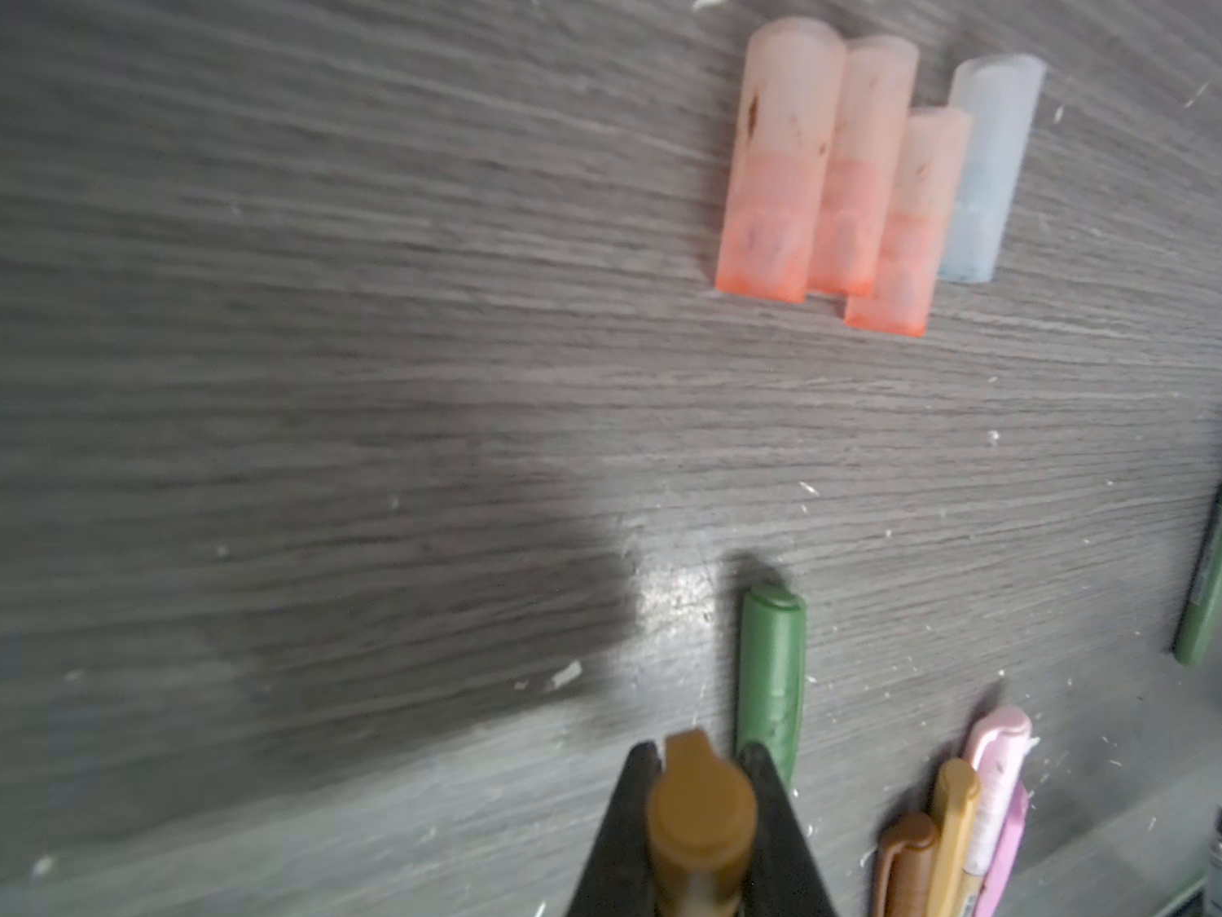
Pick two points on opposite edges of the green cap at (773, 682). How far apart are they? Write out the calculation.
True span ≈ 1.5 cm
Edges: (734, 681), (804, 683)
Apparent span = √((804 - 734)² + (683 - 681)²) = 70 px
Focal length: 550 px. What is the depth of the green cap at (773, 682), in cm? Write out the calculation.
Distance = focal length × true span / apparent span = 550 × 1.5 / 70 = 11.8 cm
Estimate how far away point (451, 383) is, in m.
0.082
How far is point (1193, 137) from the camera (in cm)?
15.1
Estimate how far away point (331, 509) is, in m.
0.079
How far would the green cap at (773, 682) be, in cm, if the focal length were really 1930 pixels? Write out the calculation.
Distance = focal length × true span / apparent span = 1930 × 1.5 / 70 = 41.4 cm
